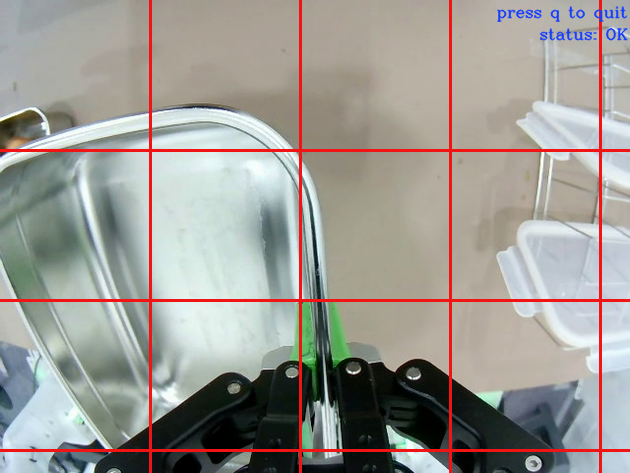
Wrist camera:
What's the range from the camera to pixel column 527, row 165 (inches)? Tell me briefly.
It's roughly 12.4 inches from the lens.

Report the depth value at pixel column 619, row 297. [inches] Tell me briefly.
It's about 10.3 inches away.

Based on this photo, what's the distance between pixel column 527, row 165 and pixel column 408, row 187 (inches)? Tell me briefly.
Around 5.2 inches, point to point.

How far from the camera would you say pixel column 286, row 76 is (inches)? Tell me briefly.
It's 11.9 inches away.

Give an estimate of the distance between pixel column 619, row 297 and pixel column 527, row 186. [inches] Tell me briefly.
About 6.1 inches, straight-line.

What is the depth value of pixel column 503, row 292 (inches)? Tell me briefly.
The depth is 14.4 inches.

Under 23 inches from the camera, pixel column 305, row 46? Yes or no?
Yes.

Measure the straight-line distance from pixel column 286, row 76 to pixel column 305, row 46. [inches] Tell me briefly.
Somewhere around 1.3 inches.

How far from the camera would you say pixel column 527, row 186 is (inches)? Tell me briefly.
Roughly 12.7 inches from the viewpoint.

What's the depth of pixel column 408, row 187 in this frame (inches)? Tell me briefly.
Approximately 13.1 inches.

